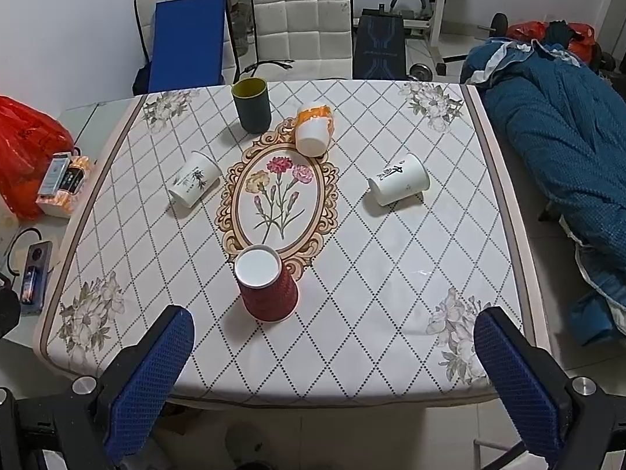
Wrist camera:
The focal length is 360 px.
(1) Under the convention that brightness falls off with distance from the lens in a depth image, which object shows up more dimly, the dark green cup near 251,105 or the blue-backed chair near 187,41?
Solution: the blue-backed chair
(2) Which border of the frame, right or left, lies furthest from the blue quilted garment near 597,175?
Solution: left
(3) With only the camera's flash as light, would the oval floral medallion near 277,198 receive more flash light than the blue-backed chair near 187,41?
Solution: yes
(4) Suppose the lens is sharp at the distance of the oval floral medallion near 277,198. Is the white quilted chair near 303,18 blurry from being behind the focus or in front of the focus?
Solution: behind the focus
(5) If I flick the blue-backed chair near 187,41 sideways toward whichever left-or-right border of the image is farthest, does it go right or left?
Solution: right
